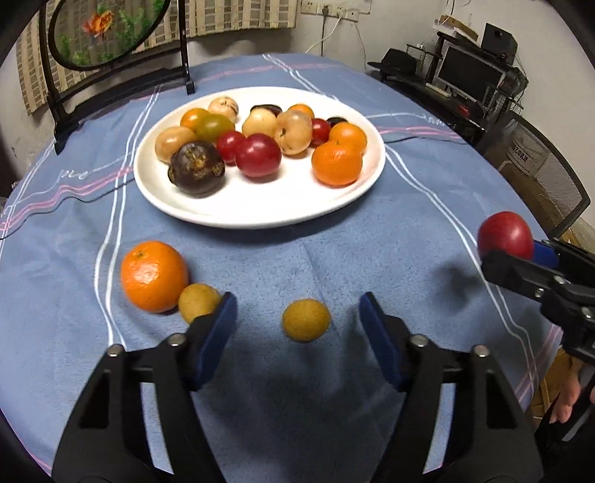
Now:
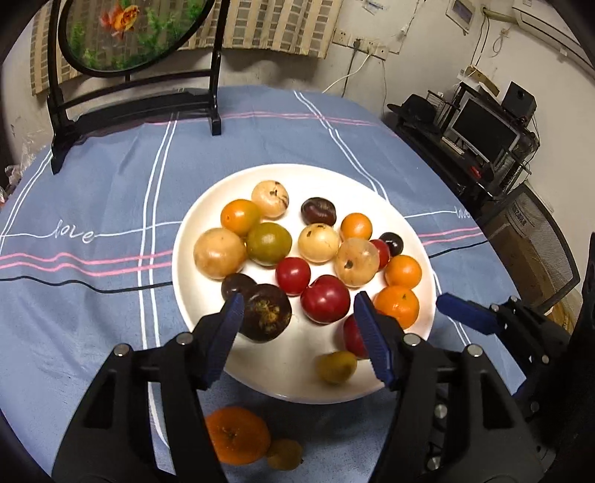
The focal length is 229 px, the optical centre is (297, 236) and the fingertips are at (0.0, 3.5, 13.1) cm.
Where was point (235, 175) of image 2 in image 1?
[195, 101]
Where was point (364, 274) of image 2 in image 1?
[295, 133]
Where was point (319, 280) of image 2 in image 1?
[248, 138]
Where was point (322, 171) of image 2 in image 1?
[271, 88]
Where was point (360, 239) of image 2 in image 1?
[291, 110]
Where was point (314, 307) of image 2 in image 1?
[244, 158]
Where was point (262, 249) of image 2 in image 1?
[205, 131]
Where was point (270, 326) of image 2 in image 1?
[198, 171]
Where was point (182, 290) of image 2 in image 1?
[140, 171]
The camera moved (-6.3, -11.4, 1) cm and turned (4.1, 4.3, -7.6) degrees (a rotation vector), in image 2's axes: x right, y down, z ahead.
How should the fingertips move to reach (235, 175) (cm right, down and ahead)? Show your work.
Match in image 1: (195, 101)
Lens distortion: too large to triangulate
Depth ≈ 23.7 cm
Right of the camera ≈ -6.7 cm
Down from the camera ≈ -6.6 cm
From the fingertips = (right, down, depth) − fingertips = (-6.7, -6.6, 23.7) − (0.0, 3.5, 13.1) = (-6.7, -10.1, 10.6) cm
If I closed now, would that point be between the fingertips? no
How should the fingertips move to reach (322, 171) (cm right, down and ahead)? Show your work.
Match in image 1: (271, 88)
Lens distortion: too large to triangulate
Depth ≈ 27.9 cm
Right of the camera ≈ 3.2 cm
Down from the camera ≈ -8.2 cm
From the fingertips = (right, down, depth) − fingertips = (3.2, -8.2, 27.9) − (0.0, 3.5, 13.1) = (3.2, -11.7, 14.8) cm
If I closed now, would that point be between the fingertips? no
